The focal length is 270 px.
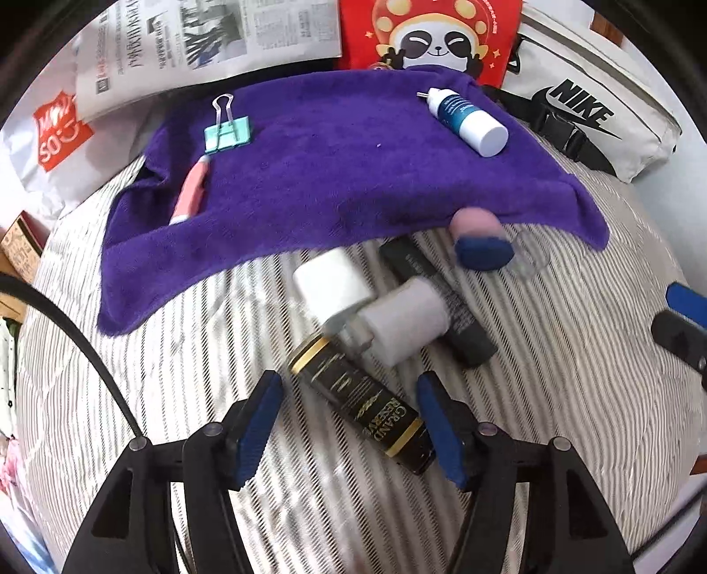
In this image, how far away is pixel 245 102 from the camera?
206 mm

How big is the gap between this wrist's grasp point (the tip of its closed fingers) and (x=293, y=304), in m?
0.05

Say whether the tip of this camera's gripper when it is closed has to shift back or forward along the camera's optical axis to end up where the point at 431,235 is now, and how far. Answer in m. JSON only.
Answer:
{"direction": "forward", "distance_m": 0.024}

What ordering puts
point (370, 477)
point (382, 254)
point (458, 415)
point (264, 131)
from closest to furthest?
1. point (458, 415)
2. point (370, 477)
3. point (382, 254)
4. point (264, 131)

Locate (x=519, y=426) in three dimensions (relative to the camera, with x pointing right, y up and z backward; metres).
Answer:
(0.088, -0.062, -0.109)

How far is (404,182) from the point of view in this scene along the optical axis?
0.12 metres

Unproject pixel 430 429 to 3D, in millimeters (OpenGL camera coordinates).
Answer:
(31, -47, -91)

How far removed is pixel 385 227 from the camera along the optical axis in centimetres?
14.5

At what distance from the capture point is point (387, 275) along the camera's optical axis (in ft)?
0.47

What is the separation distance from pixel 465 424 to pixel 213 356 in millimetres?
121

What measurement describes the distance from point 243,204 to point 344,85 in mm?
209

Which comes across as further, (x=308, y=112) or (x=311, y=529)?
(x=308, y=112)

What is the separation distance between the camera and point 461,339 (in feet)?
0.39

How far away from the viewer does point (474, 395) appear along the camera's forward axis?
0.12m

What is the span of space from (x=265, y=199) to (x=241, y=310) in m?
0.06

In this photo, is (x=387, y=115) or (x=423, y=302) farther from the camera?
(x=387, y=115)

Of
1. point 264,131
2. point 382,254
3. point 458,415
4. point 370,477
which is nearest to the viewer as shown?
point 458,415

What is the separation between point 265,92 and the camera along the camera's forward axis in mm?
205

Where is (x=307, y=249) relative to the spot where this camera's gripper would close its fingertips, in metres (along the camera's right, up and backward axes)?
(-0.023, 0.067, -0.020)

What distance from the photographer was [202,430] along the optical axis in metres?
0.07

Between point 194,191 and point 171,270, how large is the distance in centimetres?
6.7

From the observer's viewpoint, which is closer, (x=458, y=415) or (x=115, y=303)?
(x=458, y=415)

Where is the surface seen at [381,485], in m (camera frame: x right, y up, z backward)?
(0.015, -0.080, -0.102)

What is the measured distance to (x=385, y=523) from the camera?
93 mm

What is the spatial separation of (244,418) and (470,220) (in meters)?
0.15

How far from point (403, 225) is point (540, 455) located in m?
0.13

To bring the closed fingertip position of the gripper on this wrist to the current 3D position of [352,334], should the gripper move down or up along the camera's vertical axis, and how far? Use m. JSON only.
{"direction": "up", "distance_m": 0.023}
